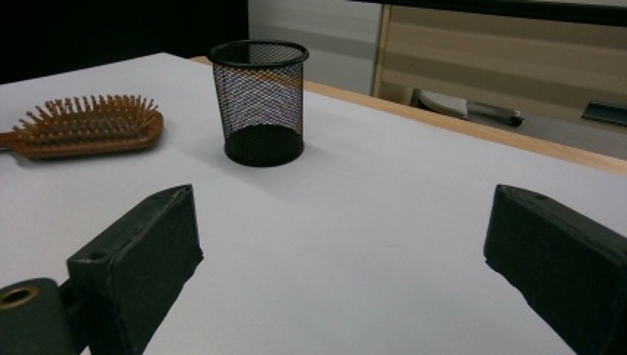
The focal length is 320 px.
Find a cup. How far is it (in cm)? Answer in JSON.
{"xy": [259, 104], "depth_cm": 27.6}
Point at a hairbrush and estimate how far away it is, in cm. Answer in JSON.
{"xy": [89, 126], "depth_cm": 32.1}
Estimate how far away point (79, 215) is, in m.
0.245
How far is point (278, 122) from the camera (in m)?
0.291
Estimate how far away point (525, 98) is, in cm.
120.8
